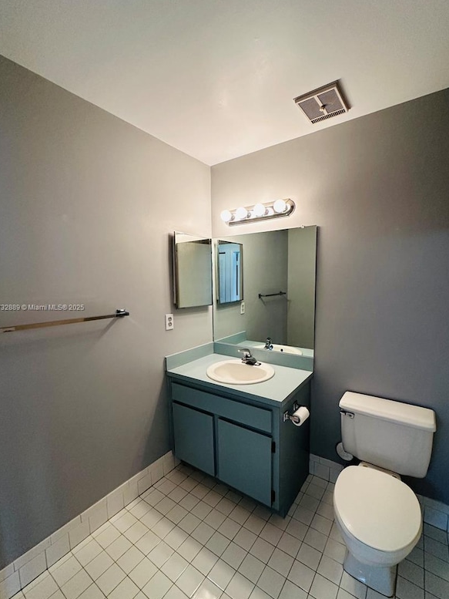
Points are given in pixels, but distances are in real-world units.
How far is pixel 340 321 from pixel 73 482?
6.01ft

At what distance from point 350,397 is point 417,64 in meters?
1.71

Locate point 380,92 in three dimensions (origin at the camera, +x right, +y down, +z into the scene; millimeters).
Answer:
(809, -1061, 1360)

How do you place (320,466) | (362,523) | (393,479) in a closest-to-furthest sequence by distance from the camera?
(362,523), (393,479), (320,466)

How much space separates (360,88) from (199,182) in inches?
47.1

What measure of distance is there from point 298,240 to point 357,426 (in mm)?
1241

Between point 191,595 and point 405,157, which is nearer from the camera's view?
point 191,595

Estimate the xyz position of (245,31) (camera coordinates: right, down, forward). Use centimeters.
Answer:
(8, -104, 105)

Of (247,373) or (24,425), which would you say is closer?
(24,425)

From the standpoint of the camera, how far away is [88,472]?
4.80 feet

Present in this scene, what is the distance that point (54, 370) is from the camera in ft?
4.32

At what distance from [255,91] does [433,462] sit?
2.26 metres

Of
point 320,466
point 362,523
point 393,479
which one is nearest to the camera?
point 362,523

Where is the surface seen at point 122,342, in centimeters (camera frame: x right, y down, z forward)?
(-63, 27, 162)

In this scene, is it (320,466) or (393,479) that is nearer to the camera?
(393,479)

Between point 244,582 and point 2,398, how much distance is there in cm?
142

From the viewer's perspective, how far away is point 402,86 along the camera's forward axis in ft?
4.32

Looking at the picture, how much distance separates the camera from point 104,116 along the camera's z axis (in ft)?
4.93

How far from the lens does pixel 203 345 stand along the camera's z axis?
7.21 ft

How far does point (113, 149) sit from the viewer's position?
61.0 inches

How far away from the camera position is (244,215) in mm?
1999

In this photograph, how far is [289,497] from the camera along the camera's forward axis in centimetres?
158

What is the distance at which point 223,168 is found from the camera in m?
2.16
